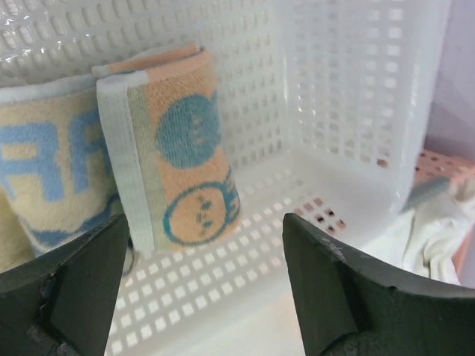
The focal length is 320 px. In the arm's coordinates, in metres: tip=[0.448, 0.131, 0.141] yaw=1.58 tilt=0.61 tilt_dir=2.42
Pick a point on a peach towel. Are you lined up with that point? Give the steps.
Peach towel: at (185, 164)
Where the gripper would land if lowered straight down: (170, 181)
Gap right in the picture ≈ 0.010 m
Gap up in the picture ≈ 0.008 m
Picture right, in the arm's axes = (cos(yaw), sin(yaw)) = (cos(1.58), sin(1.58)) = (-0.009, 1.000)
Picture up, in the arm's axes = (-sin(yaw), cos(yaw)) = (-1.000, -0.009)
Move = gap right × picture right + gap up × picture up = 0.010 × (-0.009, 1.000) + 0.008 × (-1.000, -0.009) = (-0.008, 0.010) m
New position = tip + move = (0.448, 0.131) + (-0.008, 0.010) = (0.440, 0.141) m
Distance to move = √((-0.008)² + 0.010²) = 0.013 m
Lined up (within 0.02 m)? 0.013 < 0.02, so yes
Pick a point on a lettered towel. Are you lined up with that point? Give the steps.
Lettered towel: at (36, 172)
Where the gripper would land if lowered straight down: (170, 181)
Gap right in the picture ≈ -0.068 m
Gap up in the picture ≈ 0.016 m
Picture right, in the arm's axes = (cos(yaw), sin(yaw)) = (cos(1.58), sin(1.58)) = (-0.009, 1.000)
Picture up, in the arm's axes = (-sin(yaw), cos(yaw)) = (-1.000, -0.009)
Move = gap right × picture right + gap up × picture up = -0.068 × (-0.009, 1.000) + 0.016 × (-1.000, -0.009) = (-0.015, -0.068) m
New position = tip + move = (0.448, 0.131) + (-0.015, -0.068) = (0.433, 0.063) m
Distance to move = √((-0.015)² + (-0.068)²) = 0.070 m
Lined up (within 0.02 m)? 0.070 ≥ 0.02, so no
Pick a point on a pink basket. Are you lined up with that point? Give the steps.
Pink basket: at (466, 169)
Where the gripper would land if lowered straight down: (170, 181)
Gap right in the picture ≈ 0.316 m
Gap up in the picture ≈ -0.051 m (measured in the arm's xy plane; from this camera angle, the point appears above the landing spot)
Picture right, in the arm's axes = (cos(yaw), sin(yaw)) = (cos(1.58), sin(1.58)) = (-0.009, 1.000)
Picture up, in the arm's axes = (-sin(yaw), cos(yaw)) = (-1.000, -0.009)
Move = gap right × picture right + gap up × picture up = 0.316 × (-0.009, 1.000) + (-0.051) × (-1.000, -0.009) = (0.048, 0.316) m
New position = tip + move = (0.448, 0.131) + (0.048, 0.316) = (0.496, 0.447) m
Distance to move = √(0.048² + 0.316²) = 0.320 m
Lined up (within 0.02 m)? 0.320 ≥ 0.02, so no
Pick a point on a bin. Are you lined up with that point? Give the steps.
Bin: at (335, 112)
Where the gripper would land if lowered straight down: (170, 181)
Gap right in the picture ≈ 0.151 m
Gap up in the picture ≈ 0.019 m
Picture right, in the arm's axes = (cos(yaw), sin(yaw)) = (cos(1.58), sin(1.58)) = (-0.009, 1.000)
Picture up, in the arm's axes = (-sin(yaw), cos(yaw)) = (-1.000, -0.009)
Move = gap right × picture right + gap up × picture up = 0.151 × (-0.009, 1.000) + 0.019 × (-1.000, -0.009) = (-0.020, 0.151) m
New position = tip + move = (0.448, 0.131) + (-0.020, 0.151) = (0.428, 0.282) m
Distance to move = √((-0.020)² + 0.151²) = 0.152 m
Lined up (within 0.02 m)? 0.152 ≥ 0.02, so no
